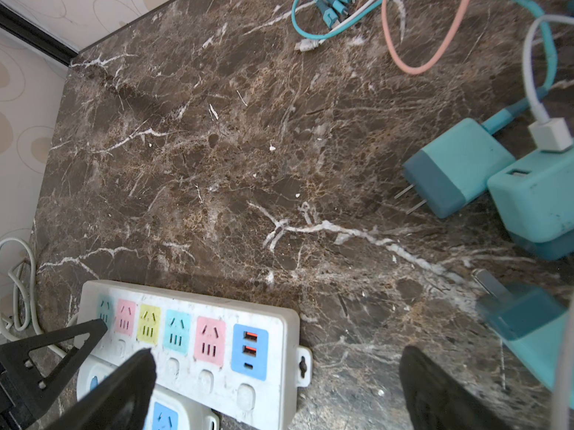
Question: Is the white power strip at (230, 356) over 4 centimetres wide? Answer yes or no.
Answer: Yes.

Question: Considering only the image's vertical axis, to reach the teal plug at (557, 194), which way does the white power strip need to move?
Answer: Up.

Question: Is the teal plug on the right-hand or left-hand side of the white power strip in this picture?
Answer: Right.

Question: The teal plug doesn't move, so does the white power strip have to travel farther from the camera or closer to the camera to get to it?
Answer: Closer.

